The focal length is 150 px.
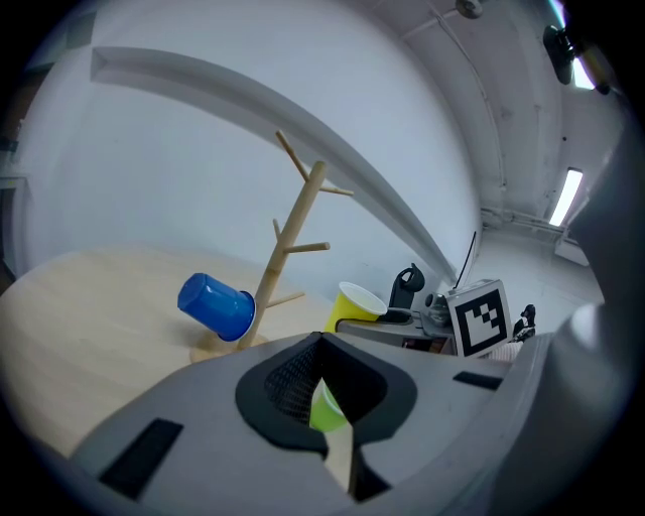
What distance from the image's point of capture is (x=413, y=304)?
178.3 centimetres

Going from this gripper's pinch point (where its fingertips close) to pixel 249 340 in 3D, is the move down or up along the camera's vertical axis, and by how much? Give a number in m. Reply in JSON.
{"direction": "down", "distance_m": 0.079}

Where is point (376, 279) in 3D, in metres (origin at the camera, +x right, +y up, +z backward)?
(0.474, -0.219, -1.234)

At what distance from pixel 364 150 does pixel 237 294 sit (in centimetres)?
84.3

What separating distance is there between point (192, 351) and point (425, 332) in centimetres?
31.7

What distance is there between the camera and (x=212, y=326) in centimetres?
14.3

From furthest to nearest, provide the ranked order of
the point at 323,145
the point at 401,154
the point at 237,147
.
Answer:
1. the point at 401,154
2. the point at 323,145
3. the point at 237,147

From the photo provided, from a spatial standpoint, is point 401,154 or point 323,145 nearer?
point 323,145

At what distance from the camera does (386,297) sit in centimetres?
139.2

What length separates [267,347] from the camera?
81mm

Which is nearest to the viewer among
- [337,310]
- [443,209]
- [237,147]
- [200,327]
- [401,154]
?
[337,310]

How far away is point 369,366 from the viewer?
6.1 cm

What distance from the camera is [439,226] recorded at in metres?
1.26

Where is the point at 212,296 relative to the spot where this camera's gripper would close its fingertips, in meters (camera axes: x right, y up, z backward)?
(-0.122, 0.008, -0.028)

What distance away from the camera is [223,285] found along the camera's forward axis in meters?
0.16

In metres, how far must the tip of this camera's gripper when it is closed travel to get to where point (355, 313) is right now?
0.07

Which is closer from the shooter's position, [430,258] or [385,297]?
[385,297]

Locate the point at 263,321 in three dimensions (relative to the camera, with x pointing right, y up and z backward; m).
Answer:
(-0.144, -0.173, -0.353)

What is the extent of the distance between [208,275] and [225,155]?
2.248 ft

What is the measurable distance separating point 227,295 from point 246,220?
0.61m

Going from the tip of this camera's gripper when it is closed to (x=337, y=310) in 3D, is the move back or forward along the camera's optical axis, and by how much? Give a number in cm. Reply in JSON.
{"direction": "forward", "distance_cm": 7.1}

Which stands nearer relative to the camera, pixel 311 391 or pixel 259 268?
pixel 311 391

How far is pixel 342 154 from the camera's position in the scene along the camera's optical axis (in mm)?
743

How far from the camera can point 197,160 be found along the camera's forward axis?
1.633 ft

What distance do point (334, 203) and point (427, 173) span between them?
857 millimetres

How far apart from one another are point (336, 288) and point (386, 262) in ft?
1.70

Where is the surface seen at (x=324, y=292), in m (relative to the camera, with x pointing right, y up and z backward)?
(0.025, -0.265, -1.012)
